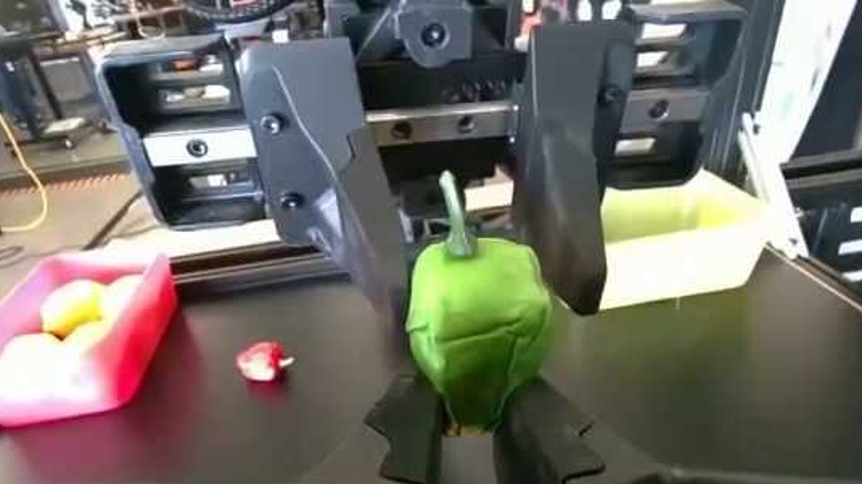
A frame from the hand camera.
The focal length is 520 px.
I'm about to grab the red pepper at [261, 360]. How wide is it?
Around 1.5 inches
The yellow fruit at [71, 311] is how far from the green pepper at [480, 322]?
Around 20.1 inches
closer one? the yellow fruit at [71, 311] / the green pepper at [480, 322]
The green pepper
